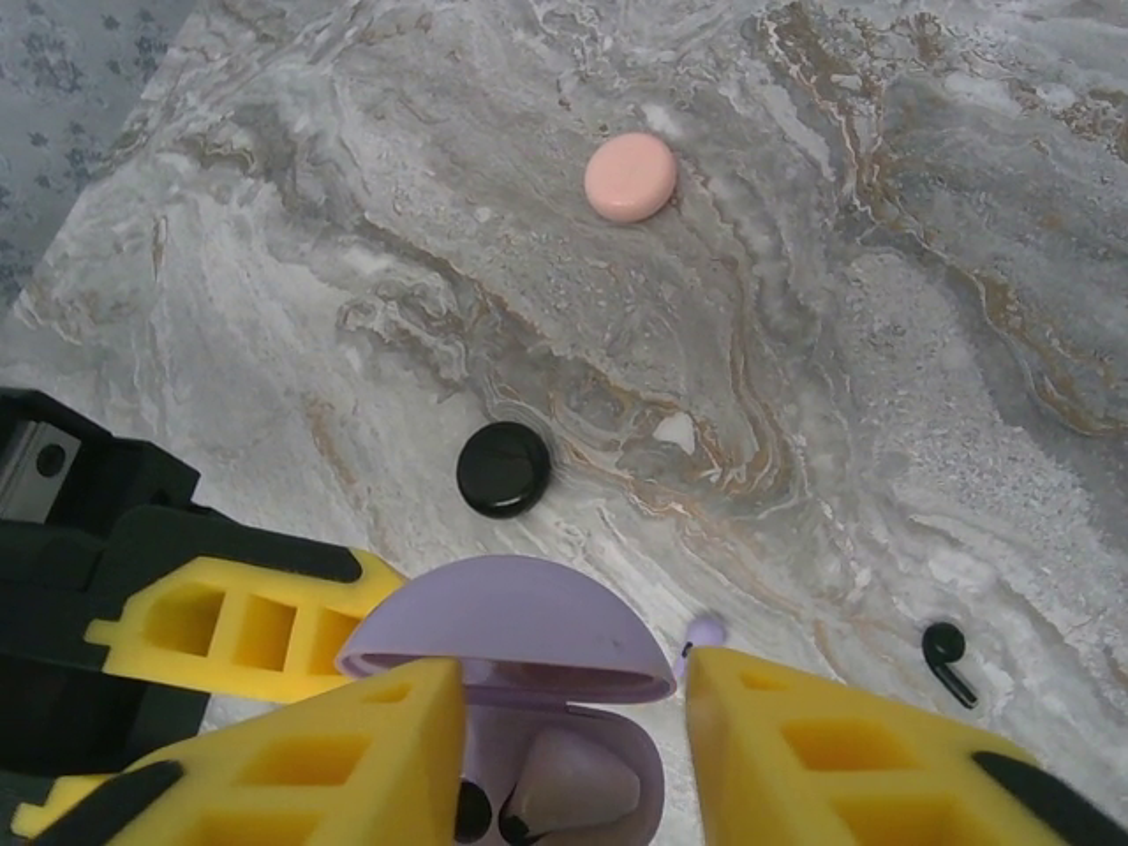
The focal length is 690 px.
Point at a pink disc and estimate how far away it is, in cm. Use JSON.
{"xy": [630, 178], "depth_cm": 36.0}
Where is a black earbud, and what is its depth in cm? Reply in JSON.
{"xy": [945, 658], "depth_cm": 27.1}
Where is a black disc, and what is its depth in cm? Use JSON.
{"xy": [504, 469], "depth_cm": 34.1}
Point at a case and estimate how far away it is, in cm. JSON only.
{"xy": [619, 813], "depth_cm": 9.6}
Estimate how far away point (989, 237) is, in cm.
31.2
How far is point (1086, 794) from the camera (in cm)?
25.1
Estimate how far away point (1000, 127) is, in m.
0.323
